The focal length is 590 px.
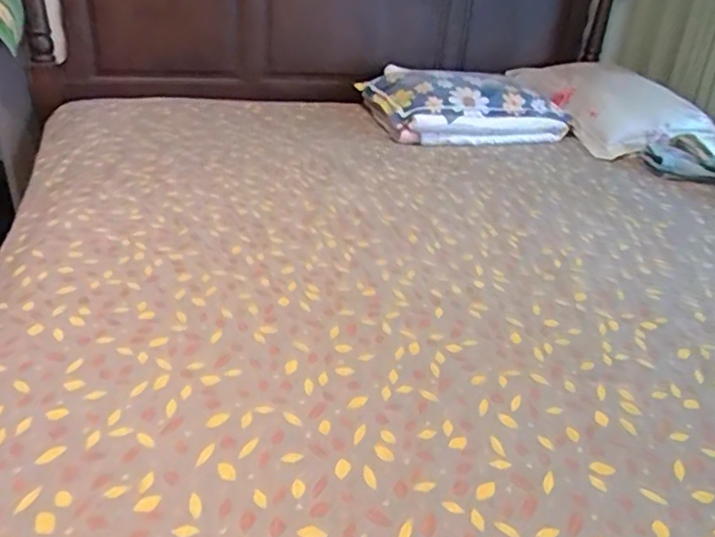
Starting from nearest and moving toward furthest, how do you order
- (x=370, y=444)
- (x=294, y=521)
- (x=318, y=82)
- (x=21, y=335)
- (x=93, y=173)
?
(x=294, y=521), (x=370, y=444), (x=21, y=335), (x=93, y=173), (x=318, y=82)

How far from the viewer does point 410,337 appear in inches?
35.33

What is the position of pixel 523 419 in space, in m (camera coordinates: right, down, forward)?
(0.215, 0.196, 0.764)

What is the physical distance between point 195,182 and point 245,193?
0.116m

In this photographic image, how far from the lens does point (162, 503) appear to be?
0.602m

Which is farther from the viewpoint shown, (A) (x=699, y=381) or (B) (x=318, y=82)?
(B) (x=318, y=82)

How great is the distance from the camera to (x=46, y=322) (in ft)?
2.775

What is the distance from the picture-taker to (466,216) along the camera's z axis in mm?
1307

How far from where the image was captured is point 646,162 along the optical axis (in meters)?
1.585

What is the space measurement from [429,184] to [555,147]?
0.477 m

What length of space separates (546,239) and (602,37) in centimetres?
118.9

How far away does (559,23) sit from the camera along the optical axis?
2.145 metres

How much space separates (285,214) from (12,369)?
60.9cm

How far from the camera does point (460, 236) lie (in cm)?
120.9

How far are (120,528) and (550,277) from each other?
2.645ft

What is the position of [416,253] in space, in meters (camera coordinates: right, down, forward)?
(0.116, -0.030, 1.155)

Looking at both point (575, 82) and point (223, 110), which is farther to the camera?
point (575, 82)

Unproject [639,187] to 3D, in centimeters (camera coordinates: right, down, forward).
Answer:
(71.1, -20.3, 148.4)

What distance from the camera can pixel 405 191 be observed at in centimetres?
137.2

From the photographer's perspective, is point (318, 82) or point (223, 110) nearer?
point (223, 110)

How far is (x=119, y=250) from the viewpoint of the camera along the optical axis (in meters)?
1.044

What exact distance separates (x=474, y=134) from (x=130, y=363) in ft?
4.170

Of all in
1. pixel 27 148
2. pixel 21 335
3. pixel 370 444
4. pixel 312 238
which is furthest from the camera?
pixel 27 148
